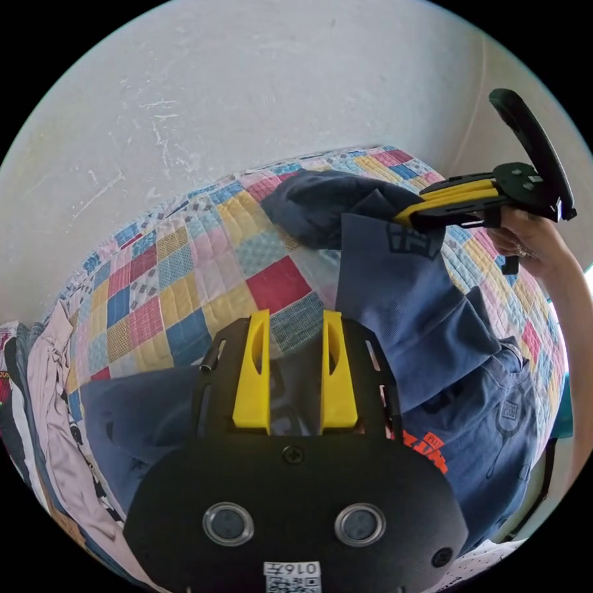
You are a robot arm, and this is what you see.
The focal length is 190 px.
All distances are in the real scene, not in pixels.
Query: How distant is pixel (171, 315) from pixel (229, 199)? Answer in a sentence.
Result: distance from pixel (229, 199) to pixel (171, 315) is roughly 254 mm
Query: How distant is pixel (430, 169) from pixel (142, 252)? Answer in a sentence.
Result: distance from pixel (142, 252) to pixel (430, 169) is roughly 790 mm
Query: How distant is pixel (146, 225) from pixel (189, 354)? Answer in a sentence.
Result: distance from pixel (189, 354) to pixel (146, 225) is roughly 358 mm
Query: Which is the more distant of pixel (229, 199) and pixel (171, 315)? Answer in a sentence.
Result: Comparing pixel (229, 199) with pixel (171, 315), the object at greater depth is pixel (229, 199).
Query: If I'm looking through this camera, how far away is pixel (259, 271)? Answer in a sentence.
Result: The estimated depth of pixel (259, 271) from the camera is 253 mm.
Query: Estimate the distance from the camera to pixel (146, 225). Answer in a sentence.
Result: The distance from the camera to pixel (146, 225) is 341 mm.
